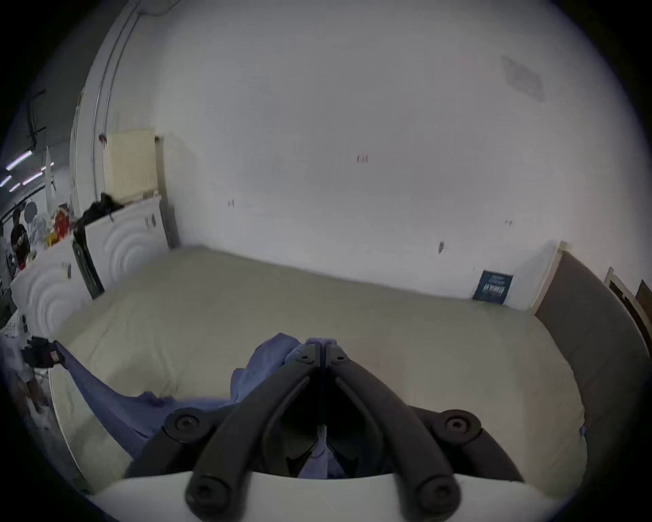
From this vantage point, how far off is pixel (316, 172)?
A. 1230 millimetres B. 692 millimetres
B.
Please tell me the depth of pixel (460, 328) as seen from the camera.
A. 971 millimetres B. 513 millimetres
B.
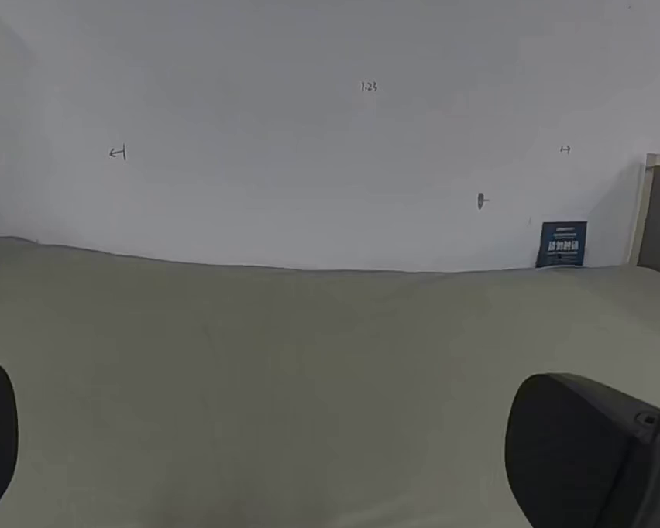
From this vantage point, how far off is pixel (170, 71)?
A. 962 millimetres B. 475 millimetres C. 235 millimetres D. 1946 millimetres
A.
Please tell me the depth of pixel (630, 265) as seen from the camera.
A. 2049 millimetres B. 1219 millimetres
B.
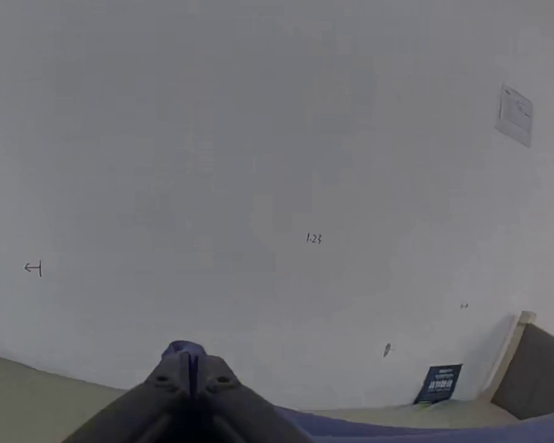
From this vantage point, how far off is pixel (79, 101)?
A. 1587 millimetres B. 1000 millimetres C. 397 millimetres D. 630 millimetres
D.
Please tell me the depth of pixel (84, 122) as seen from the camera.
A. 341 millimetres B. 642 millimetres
B.
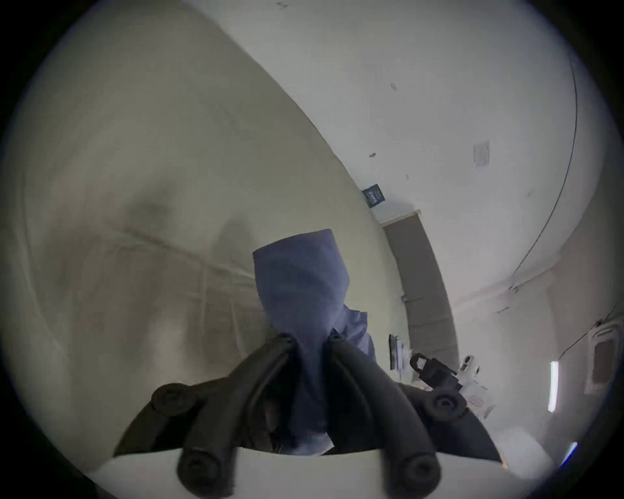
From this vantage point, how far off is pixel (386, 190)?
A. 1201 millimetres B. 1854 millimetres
A.
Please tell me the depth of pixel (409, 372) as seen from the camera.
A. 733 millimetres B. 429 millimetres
A.
